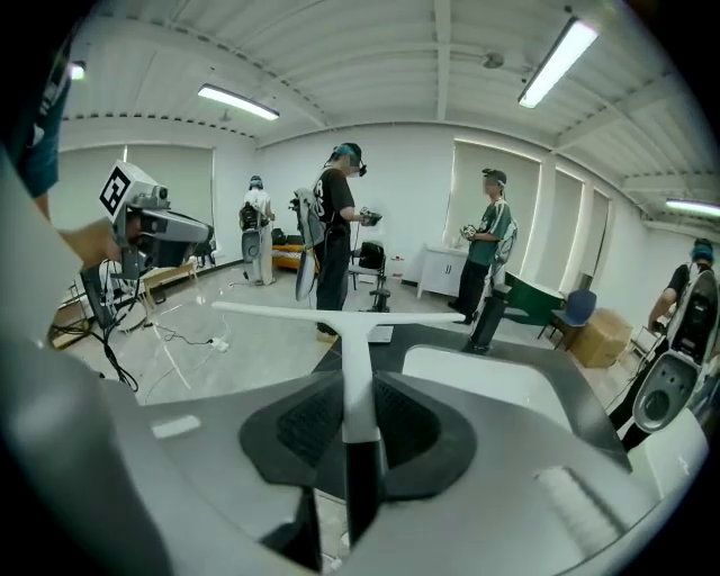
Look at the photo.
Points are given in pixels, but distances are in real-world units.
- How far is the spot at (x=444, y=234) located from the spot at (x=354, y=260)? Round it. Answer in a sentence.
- It comes to 1.6 m.
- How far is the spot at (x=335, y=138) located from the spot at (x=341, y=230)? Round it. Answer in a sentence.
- It comes to 2.8 m.
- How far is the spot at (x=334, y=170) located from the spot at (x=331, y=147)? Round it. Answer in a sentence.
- It comes to 2.5 m.
